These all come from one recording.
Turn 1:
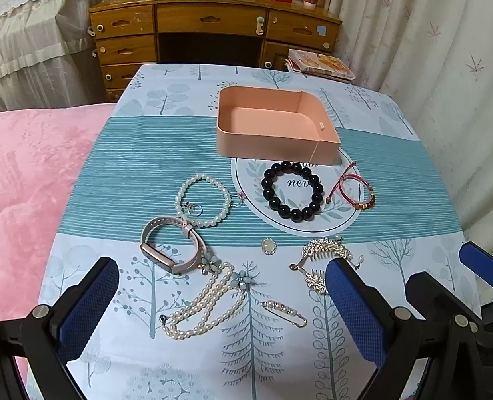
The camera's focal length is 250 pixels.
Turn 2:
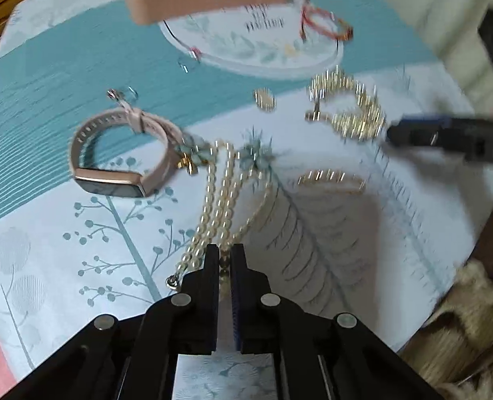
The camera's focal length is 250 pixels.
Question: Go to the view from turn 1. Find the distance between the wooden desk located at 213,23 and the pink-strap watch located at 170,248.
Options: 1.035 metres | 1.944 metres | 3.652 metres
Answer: 1.035 metres

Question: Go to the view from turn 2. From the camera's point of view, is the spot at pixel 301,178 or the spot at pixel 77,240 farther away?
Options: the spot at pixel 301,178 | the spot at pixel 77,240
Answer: the spot at pixel 301,178

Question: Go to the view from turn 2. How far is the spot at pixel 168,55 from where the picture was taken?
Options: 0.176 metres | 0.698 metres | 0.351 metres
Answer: 0.176 metres

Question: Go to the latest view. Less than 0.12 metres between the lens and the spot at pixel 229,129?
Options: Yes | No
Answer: No

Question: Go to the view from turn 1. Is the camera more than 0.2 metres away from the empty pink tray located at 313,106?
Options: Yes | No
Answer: Yes

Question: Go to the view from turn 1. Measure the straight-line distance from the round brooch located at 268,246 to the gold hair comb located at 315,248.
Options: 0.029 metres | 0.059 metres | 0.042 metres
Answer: 0.059 metres

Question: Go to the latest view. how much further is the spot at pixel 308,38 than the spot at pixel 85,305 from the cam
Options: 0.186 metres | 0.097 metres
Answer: 0.097 metres

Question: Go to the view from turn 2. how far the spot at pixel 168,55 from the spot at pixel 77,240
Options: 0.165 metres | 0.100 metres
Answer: 0.165 metres

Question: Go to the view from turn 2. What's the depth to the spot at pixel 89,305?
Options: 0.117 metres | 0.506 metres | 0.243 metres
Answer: 0.117 metres

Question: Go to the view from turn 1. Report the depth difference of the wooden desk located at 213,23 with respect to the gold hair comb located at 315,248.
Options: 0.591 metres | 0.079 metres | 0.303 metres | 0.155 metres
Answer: 0.591 metres

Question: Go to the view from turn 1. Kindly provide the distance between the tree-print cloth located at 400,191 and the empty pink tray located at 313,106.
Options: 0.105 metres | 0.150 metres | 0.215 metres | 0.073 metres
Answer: 0.215 metres

